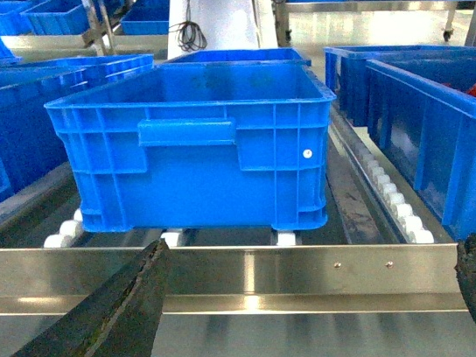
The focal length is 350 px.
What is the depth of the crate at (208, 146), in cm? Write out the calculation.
Physical size ~ 29.1 cm
Opposite edges: (67, 148), (326, 145)
Size in pixels = sqrt((326 - 67)**2 + (148 - 145)**2) = 259 px
Depth = focal length * physical size / size in pixels = 350 * 29.1 / 259 = 39.3 cm
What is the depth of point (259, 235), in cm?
43.9
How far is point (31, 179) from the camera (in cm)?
57.7
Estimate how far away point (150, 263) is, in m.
0.086
